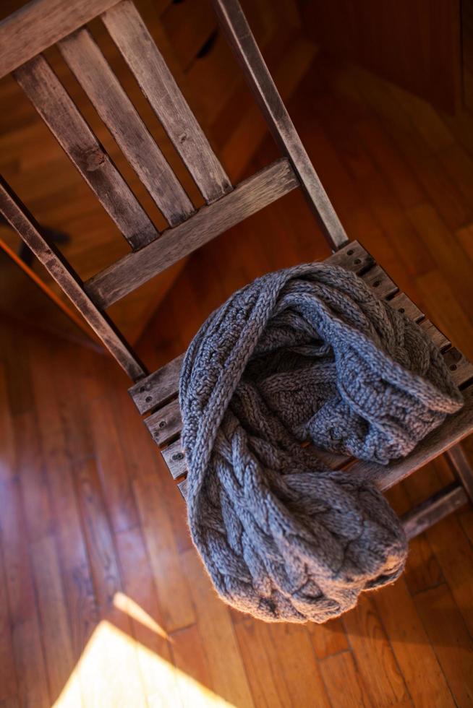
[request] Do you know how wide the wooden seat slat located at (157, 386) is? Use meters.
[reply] 0.05m.
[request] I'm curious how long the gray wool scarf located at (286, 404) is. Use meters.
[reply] 0.48m.
